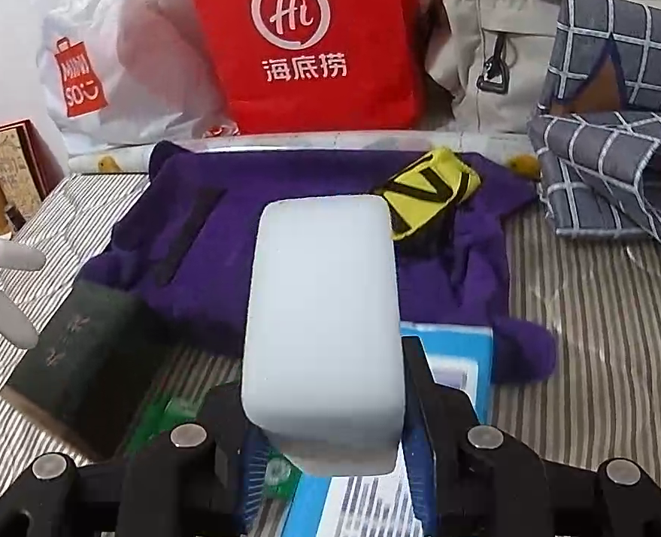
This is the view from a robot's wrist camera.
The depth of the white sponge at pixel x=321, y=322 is 9.4 centimetres.
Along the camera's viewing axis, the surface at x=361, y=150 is 43.0 centimetres out.
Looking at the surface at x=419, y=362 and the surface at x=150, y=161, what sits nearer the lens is the surface at x=419, y=362.
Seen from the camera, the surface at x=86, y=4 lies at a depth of 41.2 centimetres.
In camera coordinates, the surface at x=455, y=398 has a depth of 9.5 centimetres.
